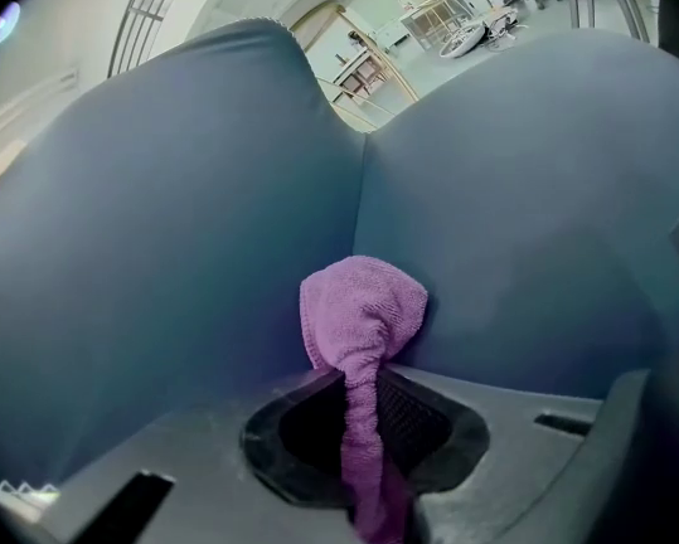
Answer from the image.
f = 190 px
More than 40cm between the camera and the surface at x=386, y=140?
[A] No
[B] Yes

[A]

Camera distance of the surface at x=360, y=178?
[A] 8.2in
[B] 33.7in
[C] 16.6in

[A]

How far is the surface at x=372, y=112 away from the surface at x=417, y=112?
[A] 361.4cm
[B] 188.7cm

[B]

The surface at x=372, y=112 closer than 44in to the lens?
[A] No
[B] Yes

[A]

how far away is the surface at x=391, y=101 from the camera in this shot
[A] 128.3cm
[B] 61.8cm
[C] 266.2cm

[A]

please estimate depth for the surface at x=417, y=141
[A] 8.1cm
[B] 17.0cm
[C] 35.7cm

[B]

